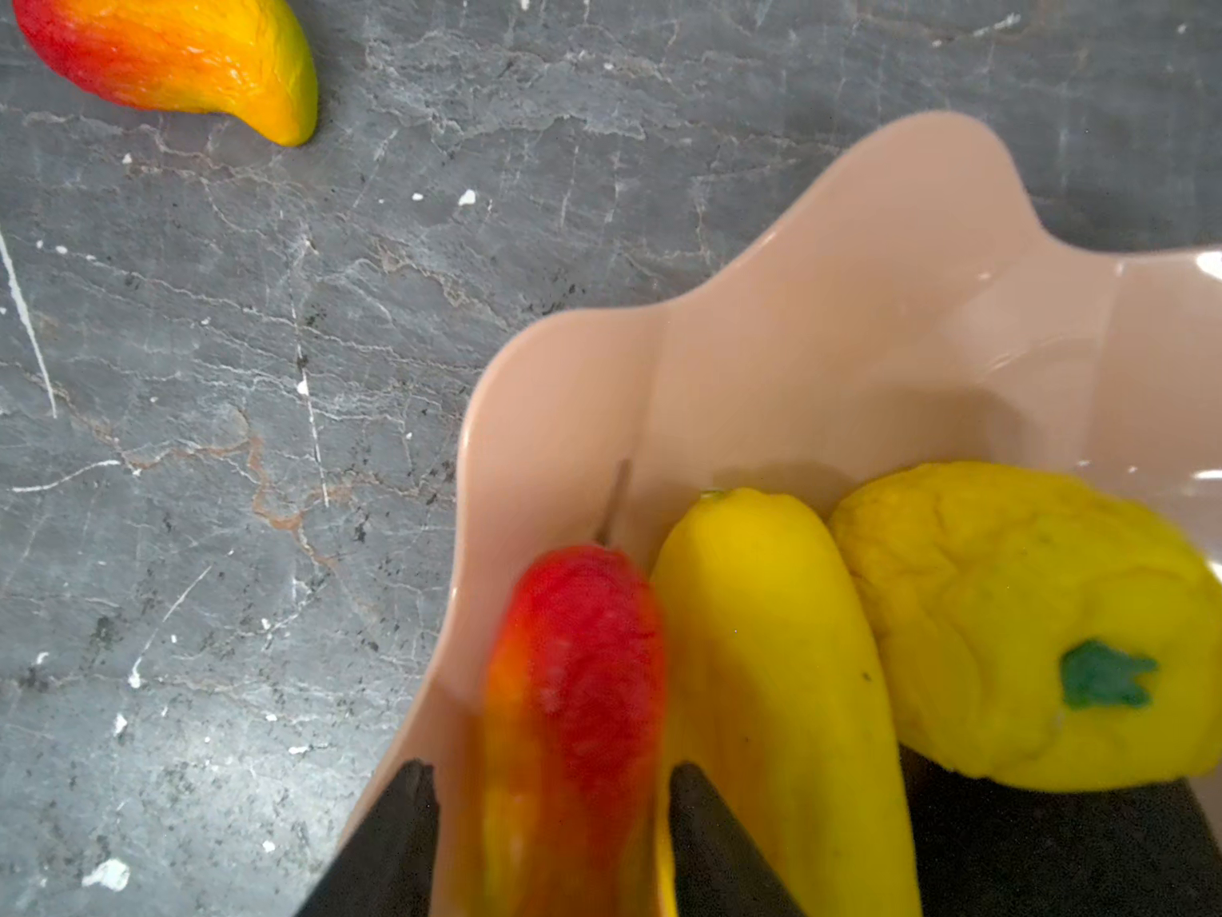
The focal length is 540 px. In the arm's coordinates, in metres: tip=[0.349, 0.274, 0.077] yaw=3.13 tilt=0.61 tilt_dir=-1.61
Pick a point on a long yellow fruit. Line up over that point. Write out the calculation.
Long yellow fruit: at (779, 721)
Going straight down, the gripper lands at: (551, 783)
Offset right in the image ≈ 0.045 m
Offset up in the image ≈ 0.007 m
Image right, in the arm's axes = (cos(yaw), sin(yaw)) = (cos(3.13), sin(3.13)) = (-1.000, 0.012)
Image up, in the arm's axes = (-sin(yaw), cos(yaw)) = (-0.012, -1.000)
Move = offset right · image right + offset up · image up = 0.045 · (-1.000, 0.012) + 0.007 · (-0.012, -1.000) = (-0.045, -0.006) m
Goal = tip + move = (0.349, 0.274) + (-0.045, -0.006) = (0.304, 0.268) m
Distance to move = √((-0.045)² + (-0.006)²) = 0.045 m
Lined up before the move (within 0.02 m)? 0.045 ≥ 0.02, so no
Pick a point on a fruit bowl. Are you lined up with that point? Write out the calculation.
Fruit bowl: at (907, 331)
Going straight down, the gripper lands at: (551, 783)
Offset right in the image ≈ 0.087 m
Offset up in the image ≈ 0.087 m
Image right, in the arm's axes = (cos(yaw), sin(yaw)) = (cos(3.13), sin(3.13)) = (-1.000, 0.012)
Image up, in the arm's axes = (-sin(yaw), cos(yaw)) = (-0.012, -1.000)
Move = offset right · image right + offset up · image up = 0.087 · (-1.000, 0.012) + 0.087 · (-0.012, -1.000) = (-0.088, -0.086) m
Goal = tip + move = (0.349, 0.274) + (-0.088, -0.086) = (0.261, 0.188) m
Distance to move = √((-0.088)² + (-0.086)²) = 0.123 m
Lined up (within 0.02 m)? 0.123 ≥ 0.02, so no
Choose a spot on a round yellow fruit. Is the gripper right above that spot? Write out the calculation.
Round yellow fruit: at (1045, 608)
Going straight down, the gripper lands at: (551, 783)
Offset right in the image ≈ 0.091 m
Offset up in the image ≈ 0.027 m
Image right, in the arm's axes = (cos(yaw), sin(yaw)) = (cos(3.13), sin(3.13)) = (-1.000, 0.012)
Image up, in the arm's axes = (-sin(yaw), cos(yaw)) = (-0.012, -1.000)
Move = offset right · image right + offset up · image up = 0.091 · (-1.000, 0.012) + 0.027 · (-0.012, -1.000) = (-0.091, -0.026) m
Goal = tip + move = (0.349, 0.274) + (-0.091, -0.026) = (0.258, 0.248) m
Distance to move = √((-0.091)² + (-0.026)²) = 0.095 m
Lined up (within 0.02 m)? 0.095 ≥ 0.02, so no
